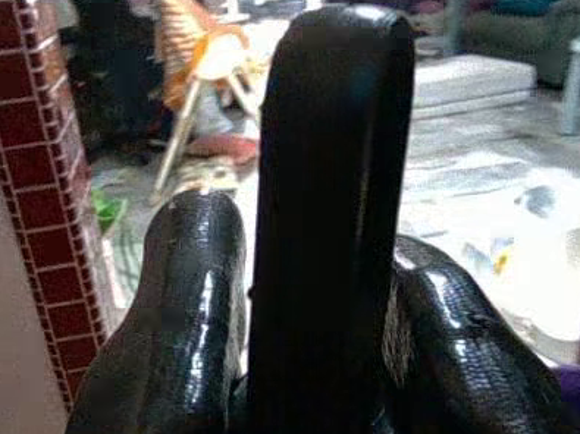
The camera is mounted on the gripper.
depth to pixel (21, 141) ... 61 centimetres
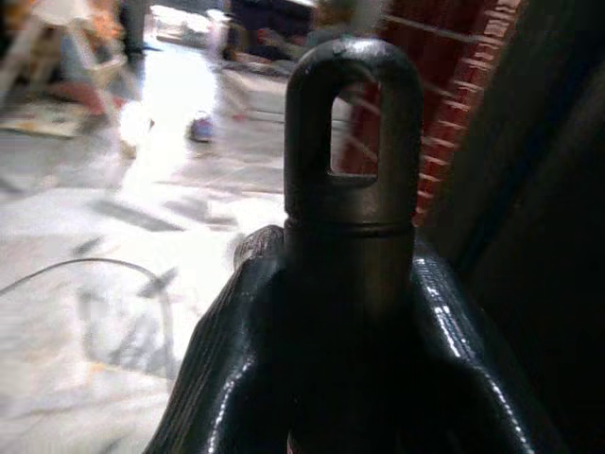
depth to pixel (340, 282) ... 6 centimetres
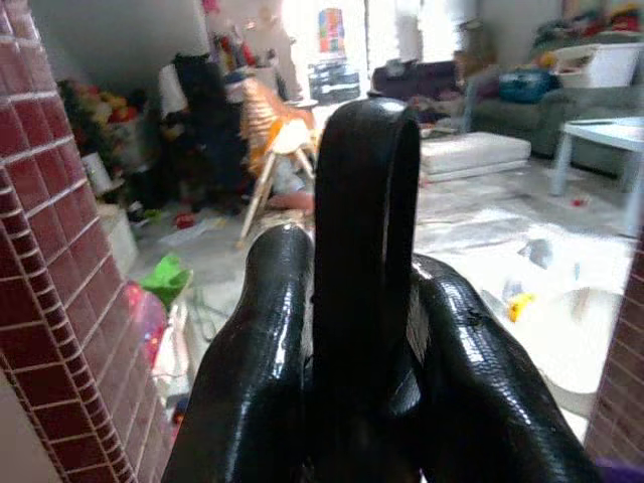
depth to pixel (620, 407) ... 82 centimetres
